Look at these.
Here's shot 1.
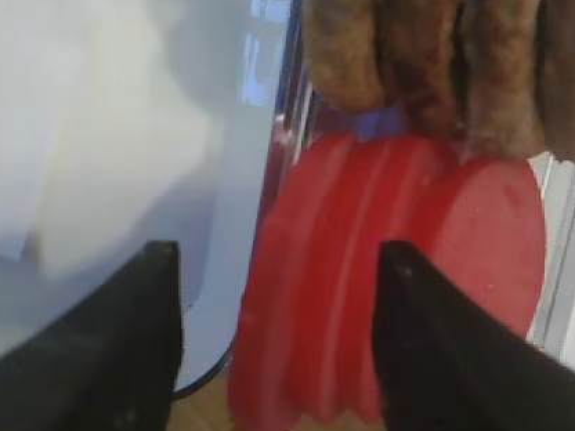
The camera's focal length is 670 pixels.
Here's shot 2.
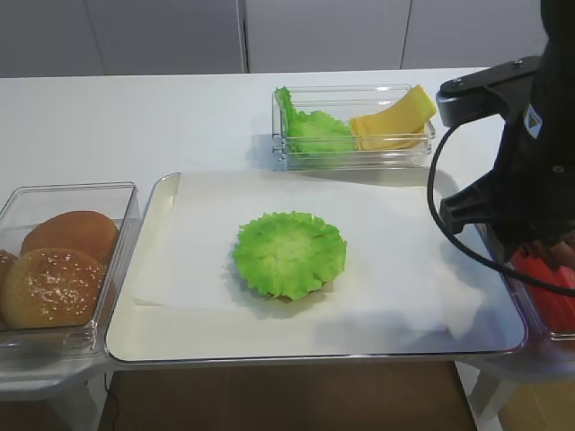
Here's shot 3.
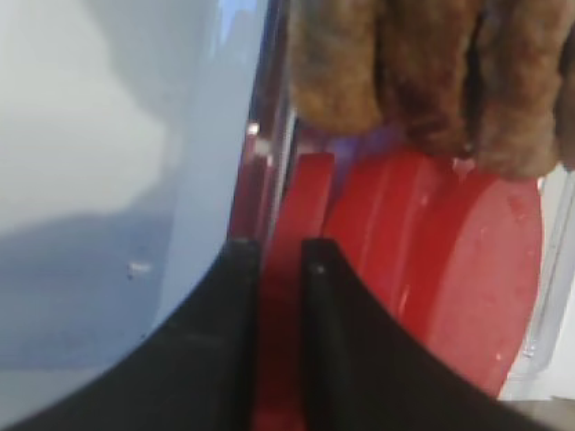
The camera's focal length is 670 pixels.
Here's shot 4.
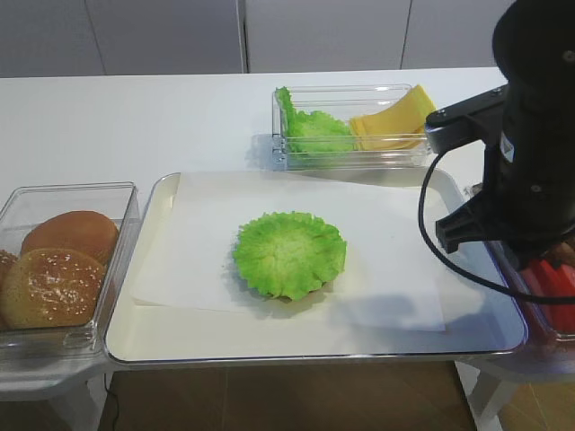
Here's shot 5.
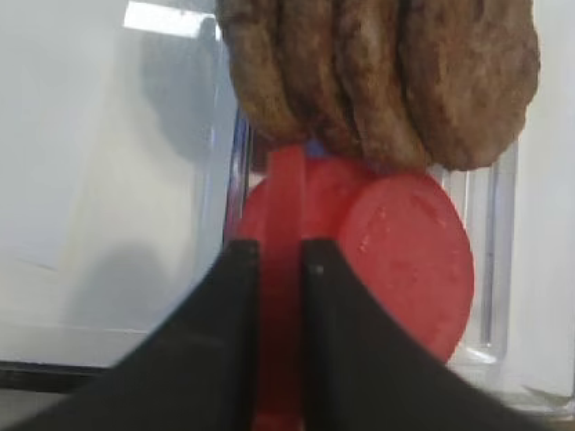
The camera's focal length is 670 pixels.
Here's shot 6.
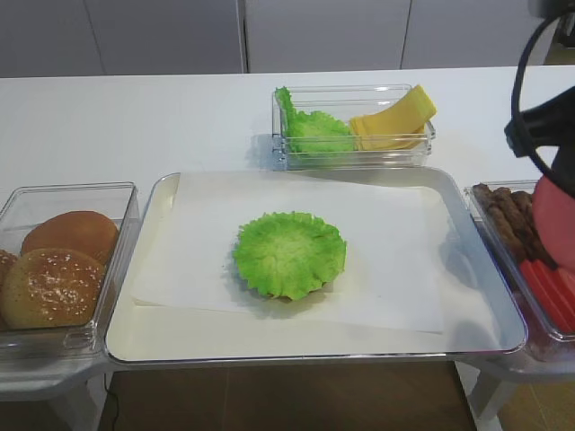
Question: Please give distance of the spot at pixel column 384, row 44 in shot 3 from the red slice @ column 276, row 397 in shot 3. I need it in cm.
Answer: 6.1 cm

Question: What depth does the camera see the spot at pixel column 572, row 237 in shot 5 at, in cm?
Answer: 30.9 cm

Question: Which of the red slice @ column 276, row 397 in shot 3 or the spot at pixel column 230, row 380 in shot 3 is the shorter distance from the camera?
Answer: the spot at pixel column 230, row 380 in shot 3

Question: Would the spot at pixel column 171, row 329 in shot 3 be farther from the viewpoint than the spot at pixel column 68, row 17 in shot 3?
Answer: nope

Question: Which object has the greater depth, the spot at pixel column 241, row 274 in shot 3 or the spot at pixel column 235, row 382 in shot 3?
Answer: the spot at pixel column 241, row 274 in shot 3

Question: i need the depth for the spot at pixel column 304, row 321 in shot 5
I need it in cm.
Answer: 10.5 cm

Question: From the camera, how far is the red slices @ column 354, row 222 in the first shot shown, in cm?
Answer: 15.7 cm

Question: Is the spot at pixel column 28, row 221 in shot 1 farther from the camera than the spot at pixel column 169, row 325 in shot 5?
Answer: yep

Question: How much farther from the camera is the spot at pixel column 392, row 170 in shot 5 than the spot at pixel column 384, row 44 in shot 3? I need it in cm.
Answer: 13.7 cm

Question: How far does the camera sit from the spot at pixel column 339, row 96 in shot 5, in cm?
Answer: 22.6 cm

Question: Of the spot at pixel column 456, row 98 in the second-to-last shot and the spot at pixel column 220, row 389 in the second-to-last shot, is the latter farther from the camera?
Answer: nope

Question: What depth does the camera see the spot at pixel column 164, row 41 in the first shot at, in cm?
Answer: 19.0 cm

